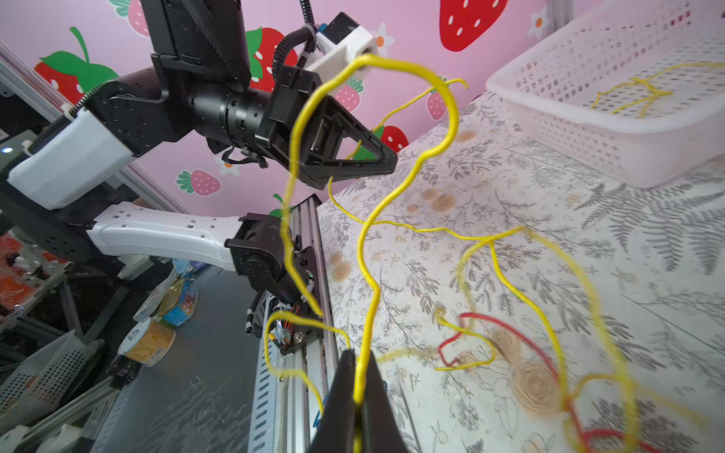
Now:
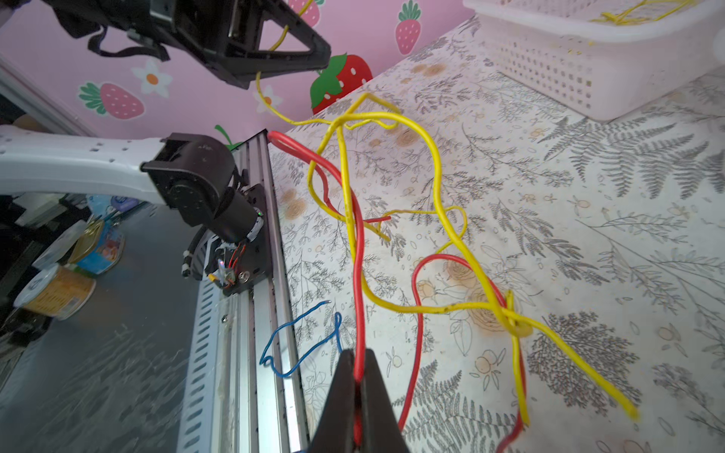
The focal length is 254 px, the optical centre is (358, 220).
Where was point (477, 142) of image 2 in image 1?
[511, 209]
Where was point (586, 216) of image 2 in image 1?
[633, 291]
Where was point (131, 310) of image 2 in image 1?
[203, 362]
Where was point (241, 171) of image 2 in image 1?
[295, 237]
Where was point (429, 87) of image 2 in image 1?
[462, 152]
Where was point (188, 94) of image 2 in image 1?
[254, 172]
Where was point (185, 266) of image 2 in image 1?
[248, 324]
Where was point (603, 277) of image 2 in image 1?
[658, 362]
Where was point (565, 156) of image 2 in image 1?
[604, 225]
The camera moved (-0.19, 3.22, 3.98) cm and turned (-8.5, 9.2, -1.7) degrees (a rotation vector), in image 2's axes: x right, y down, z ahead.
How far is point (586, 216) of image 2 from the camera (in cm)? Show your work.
Same point in image 1: (633, 291)
Lens distortion: small
Corrected for the turn = (633, 291) rotated by (8.5, -9.2, 1.7) degrees = (550, 251)
Shift in x = 550 - 586 = -36 px
Pixels from centre = 550 - 358 = 192 px
Depth = (focal length * move right - pixels from centre * move ahead) / shift = (254 * (-0.19) - 192 * 3.98) / (-36) = (-48.26 - 764.16) / (-36) = -812.42 / (-36) = 22.6 cm
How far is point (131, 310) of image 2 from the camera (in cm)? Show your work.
Same point in image 1: (203, 362)
Lens distortion: small, but non-square pixels can throw off triangulation
Depth by eye: about 39.4 cm
